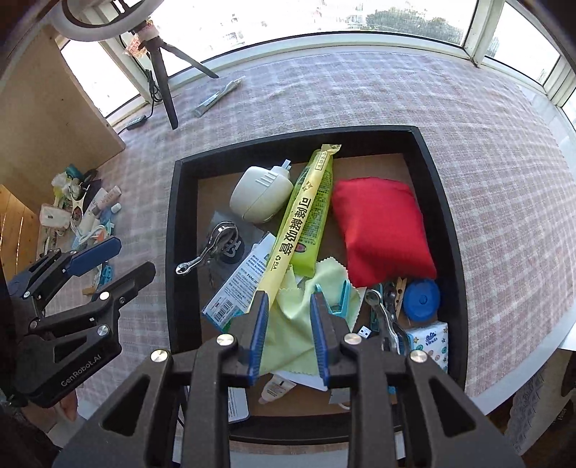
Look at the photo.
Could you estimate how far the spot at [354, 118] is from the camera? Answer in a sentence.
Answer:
The spot at [354, 118] lies at roughly 29.1 cm from the camera.
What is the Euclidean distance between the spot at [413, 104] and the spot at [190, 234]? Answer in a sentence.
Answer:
The real-world distance between the spot at [413, 104] and the spot at [190, 234] is approximately 41.3 cm.
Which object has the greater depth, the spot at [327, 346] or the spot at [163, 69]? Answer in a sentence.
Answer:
From the camera's viewpoint, the farther of the spot at [327, 346] and the spot at [163, 69] is the spot at [163, 69].
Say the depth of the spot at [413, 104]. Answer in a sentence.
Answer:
The range from the camera to the spot at [413, 104] is 28.6 cm.
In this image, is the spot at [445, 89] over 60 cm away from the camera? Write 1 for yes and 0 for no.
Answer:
0
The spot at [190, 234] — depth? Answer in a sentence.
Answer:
The camera's distance to the spot at [190, 234] comes out to 26.6 cm.
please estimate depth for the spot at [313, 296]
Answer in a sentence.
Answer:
From the viewpoint of this photo, the spot at [313, 296] is 11.5 cm away.
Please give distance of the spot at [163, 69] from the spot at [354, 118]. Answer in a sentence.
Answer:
A string stretched from the spot at [163, 69] to the spot at [354, 118] would measure 33.6 cm.
